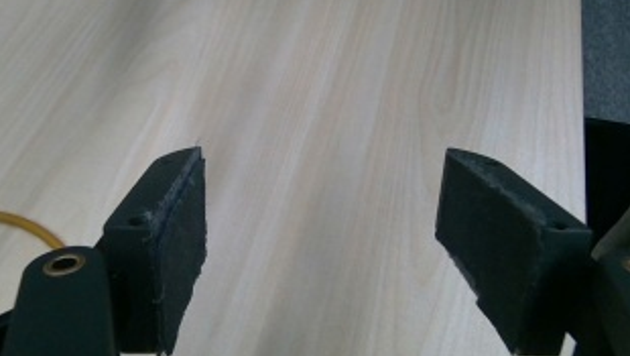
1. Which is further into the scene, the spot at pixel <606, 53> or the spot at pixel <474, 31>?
spot at pixel <606, 53>
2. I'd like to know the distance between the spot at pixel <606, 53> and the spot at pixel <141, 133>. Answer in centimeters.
128.0
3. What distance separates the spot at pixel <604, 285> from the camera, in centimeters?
7.0
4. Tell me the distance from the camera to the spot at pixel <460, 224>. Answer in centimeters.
10.0
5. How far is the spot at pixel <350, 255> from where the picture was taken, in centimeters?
20.7
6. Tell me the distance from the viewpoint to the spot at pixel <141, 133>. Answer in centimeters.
23.6
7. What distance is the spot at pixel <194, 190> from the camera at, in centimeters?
9.2
